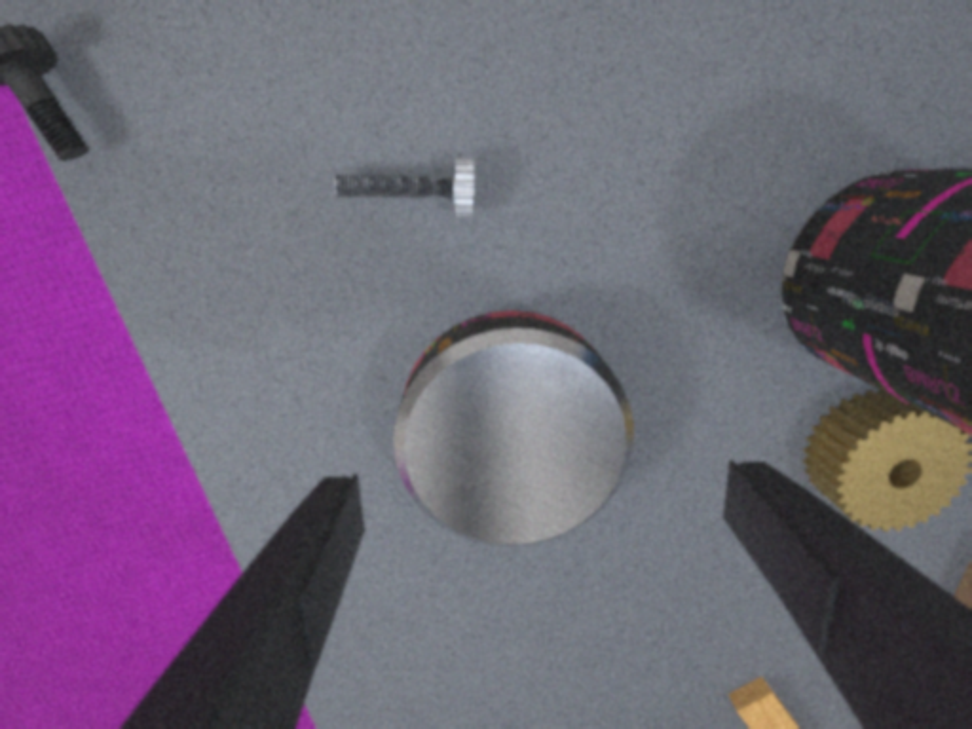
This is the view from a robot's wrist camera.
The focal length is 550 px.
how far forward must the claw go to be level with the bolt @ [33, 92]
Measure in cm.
Something like 7.5 centimetres.
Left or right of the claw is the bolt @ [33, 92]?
For the bolt @ [33, 92], it's left.
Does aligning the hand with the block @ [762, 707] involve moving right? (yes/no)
yes
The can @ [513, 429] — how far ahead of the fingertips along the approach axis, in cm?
6.2 centimetres or so.
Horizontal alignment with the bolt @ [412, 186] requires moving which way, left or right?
The bolt @ [412, 186]? left.
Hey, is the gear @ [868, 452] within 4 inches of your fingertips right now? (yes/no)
no
